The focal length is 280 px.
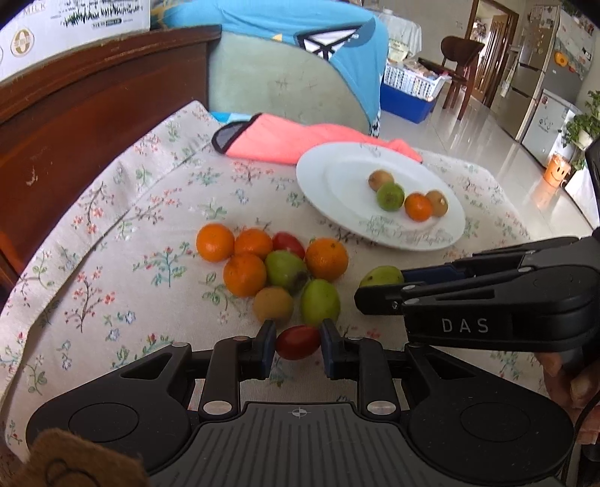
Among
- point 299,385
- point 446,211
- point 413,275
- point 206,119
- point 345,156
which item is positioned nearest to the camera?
point 299,385

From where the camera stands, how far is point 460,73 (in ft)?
5.944

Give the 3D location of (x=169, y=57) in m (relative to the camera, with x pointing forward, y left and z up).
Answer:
(0.287, 0.185, 0.286)

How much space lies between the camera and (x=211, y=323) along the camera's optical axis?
7.21 inches

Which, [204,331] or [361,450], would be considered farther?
[204,331]

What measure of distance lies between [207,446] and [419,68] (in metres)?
1.938

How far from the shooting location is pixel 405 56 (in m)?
1.309

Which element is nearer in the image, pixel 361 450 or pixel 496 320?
pixel 361 450

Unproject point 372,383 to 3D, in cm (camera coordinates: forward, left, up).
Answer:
(7.2, -2.0, -3.5)

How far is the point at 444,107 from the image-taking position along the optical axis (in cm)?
216.6

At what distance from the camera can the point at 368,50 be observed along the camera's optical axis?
35.4 cm

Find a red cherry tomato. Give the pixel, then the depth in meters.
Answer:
(299,341), 0.142 meters

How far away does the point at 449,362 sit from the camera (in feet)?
0.260

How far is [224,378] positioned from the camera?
75 mm

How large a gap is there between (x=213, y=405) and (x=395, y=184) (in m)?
0.271

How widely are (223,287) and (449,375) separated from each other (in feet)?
0.553

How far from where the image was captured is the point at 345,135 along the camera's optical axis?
37.7cm

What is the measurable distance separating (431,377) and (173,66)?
17.90 inches
